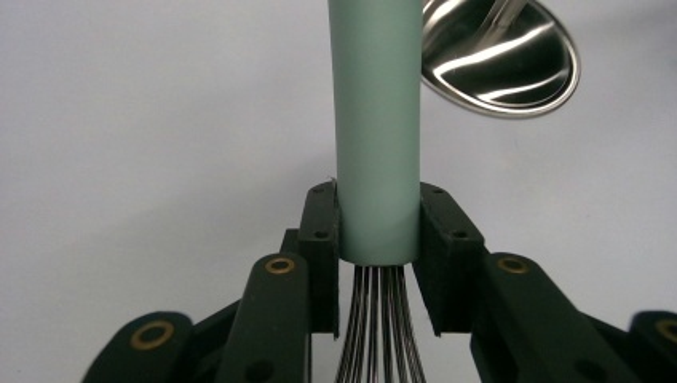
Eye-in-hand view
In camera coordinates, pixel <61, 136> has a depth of 19.5 centimetres.
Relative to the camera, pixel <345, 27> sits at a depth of 7.9 centimetres.
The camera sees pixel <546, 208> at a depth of 21.5 centimetres.
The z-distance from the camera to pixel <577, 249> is 20.5 centimetres.
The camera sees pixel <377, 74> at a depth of 7.9 centimetres.
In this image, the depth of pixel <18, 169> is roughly 18.4 centimetres.
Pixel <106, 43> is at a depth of 22.5 centimetres.
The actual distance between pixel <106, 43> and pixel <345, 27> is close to 22.1 centimetres.
